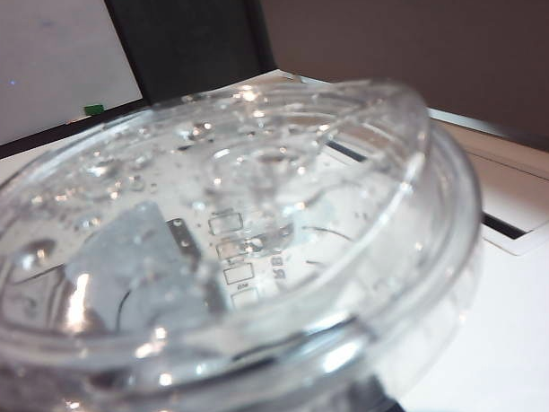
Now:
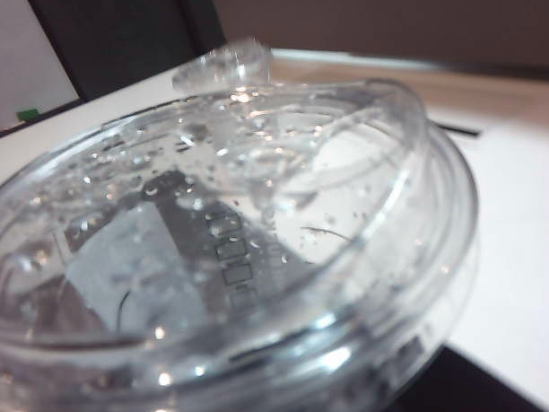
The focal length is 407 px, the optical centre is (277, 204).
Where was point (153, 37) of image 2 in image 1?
[220, 43]
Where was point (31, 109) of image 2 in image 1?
[97, 104]
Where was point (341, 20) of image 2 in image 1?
[389, 64]
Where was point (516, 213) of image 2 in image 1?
[546, 372]
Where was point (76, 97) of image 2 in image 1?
[140, 97]
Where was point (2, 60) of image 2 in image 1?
[75, 56]
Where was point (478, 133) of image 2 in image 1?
[522, 235]
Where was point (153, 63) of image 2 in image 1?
[217, 68]
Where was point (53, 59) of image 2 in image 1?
[122, 59]
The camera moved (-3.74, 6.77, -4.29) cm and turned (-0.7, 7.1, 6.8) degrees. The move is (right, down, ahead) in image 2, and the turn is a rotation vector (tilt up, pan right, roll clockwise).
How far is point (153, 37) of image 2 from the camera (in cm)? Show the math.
In image 1: (220, 43)
Lens distortion: small
With the camera's turn undone = (220, 43) rotated by (0.7, -7.1, -6.8) degrees = (147, 44)
Shift in y = 44 - 37 = 7 px, too small to triangulate
Depth: about 306.3 cm
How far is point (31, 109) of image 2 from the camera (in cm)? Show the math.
In image 1: (97, 104)
Lens distortion: small
With the camera's turn undone = (97, 104) rotated by (0.7, -7.1, -6.8) degrees = (20, 118)
Shift in x = 20 - 31 = -11 px
Pixels from centre = 20 - 277 = -257 px
Depth = (focal length * move right - pixels from centre * move ahead) / shift = (407 * (-3.74) - (-257) * (-4.29)) / (-11) = (-1522.18 - 1102.53) / (-11) = -2624.71 / (-11) = 238.6 cm
